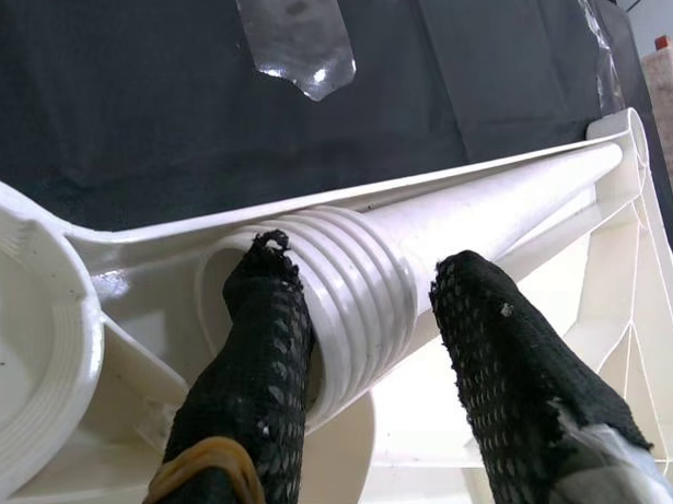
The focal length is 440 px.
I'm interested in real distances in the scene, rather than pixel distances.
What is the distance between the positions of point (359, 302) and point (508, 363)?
0.03 metres

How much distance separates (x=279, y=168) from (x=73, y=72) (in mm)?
63

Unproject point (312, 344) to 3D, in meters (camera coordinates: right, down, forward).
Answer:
(-0.005, 0.018, 0.085)

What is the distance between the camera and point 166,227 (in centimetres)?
9.6

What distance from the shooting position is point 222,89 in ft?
0.46

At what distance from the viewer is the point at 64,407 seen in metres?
0.07

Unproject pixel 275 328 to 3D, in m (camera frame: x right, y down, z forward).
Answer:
(-0.010, 0.012, 0.072)

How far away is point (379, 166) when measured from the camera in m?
0.18

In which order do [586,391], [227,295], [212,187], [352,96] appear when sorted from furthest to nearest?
[352,96], [212,187], [227,295], [586,391]

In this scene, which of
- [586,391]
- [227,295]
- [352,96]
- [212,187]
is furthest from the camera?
[352,96]

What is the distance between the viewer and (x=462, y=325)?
0.08 m

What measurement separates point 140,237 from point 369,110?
0.12 m

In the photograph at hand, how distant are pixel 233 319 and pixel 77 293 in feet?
0.09

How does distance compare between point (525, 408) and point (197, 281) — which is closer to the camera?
point (525, 408)

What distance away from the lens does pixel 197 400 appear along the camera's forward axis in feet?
0.20

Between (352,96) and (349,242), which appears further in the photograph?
(352,96)

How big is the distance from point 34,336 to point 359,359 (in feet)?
0.20

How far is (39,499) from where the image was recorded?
0.241 ft

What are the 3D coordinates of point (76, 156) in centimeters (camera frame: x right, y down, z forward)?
(-6.4, -2.3, 10.8)

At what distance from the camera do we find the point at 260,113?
14.8 cm

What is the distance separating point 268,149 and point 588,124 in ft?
1.13

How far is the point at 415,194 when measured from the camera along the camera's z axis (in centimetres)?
16.6
